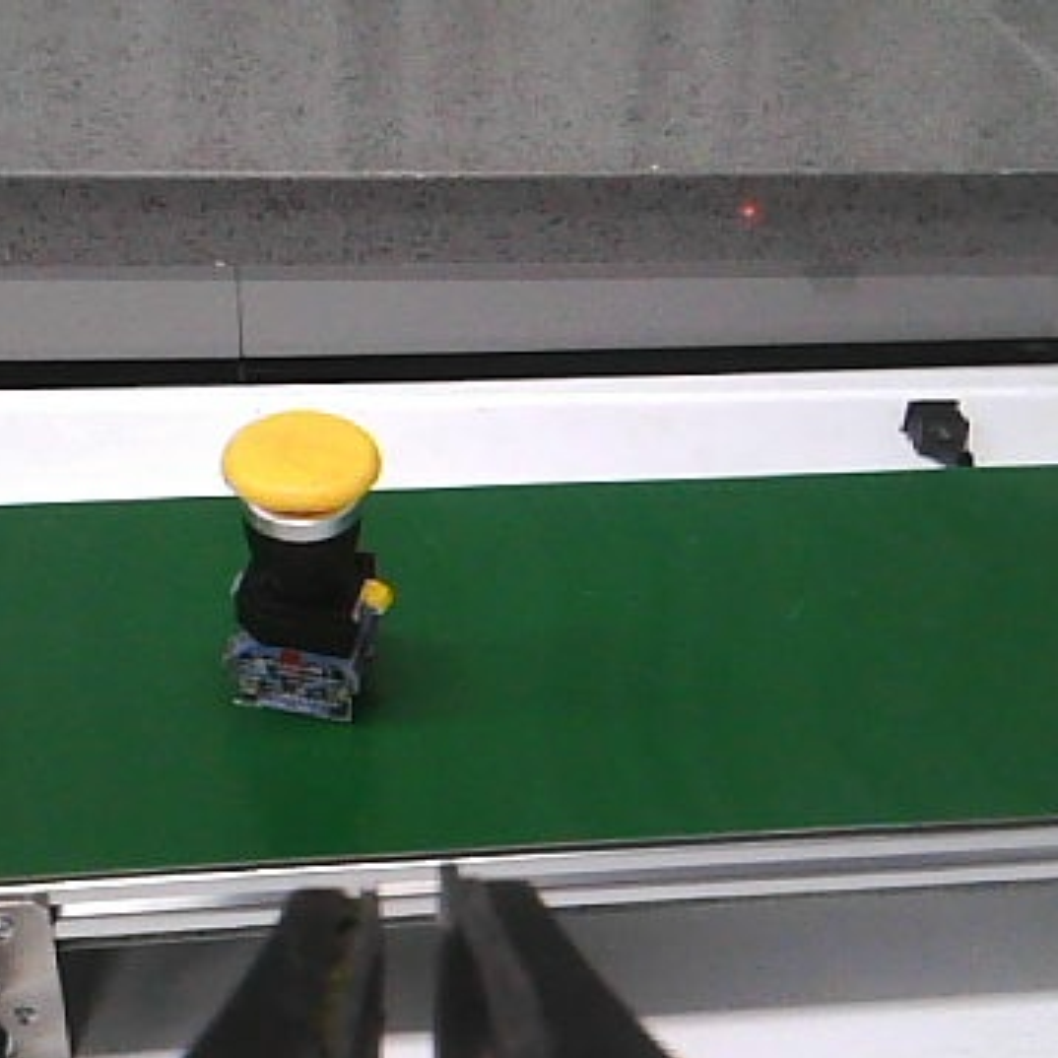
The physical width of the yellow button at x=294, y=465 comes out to 0.037 m.
